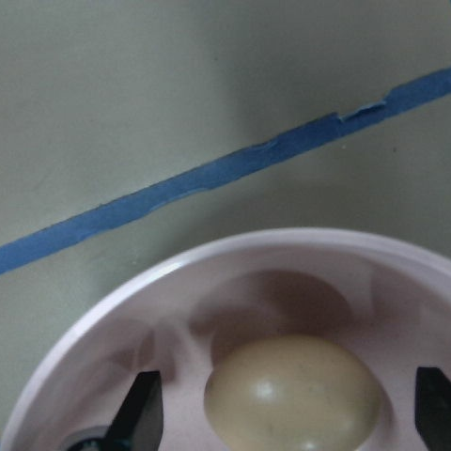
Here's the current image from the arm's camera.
**How far off is the egg at x=287, y=392 from the hand's fingertips? (in centimeters)**
2.1 centimeters

